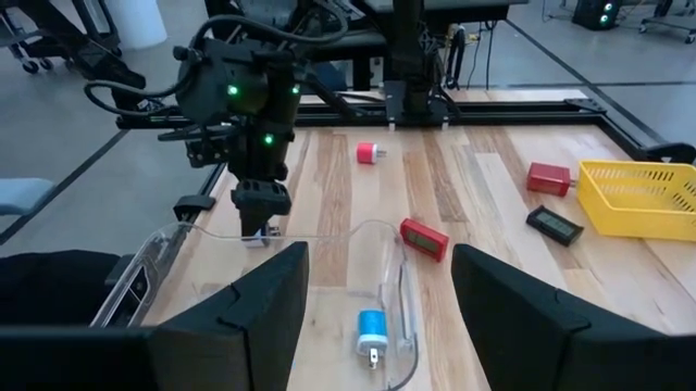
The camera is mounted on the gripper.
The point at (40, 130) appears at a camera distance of 263.5 centimeters.
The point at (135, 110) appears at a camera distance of 74.8 centimeters.
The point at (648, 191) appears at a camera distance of 52.5 centimeters.
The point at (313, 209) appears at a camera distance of 54.2 centimeters.
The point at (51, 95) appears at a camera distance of 318.4 centimeters.
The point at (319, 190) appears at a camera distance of 57.9 centimeters.
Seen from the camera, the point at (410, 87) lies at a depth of 69.7 centimeters.
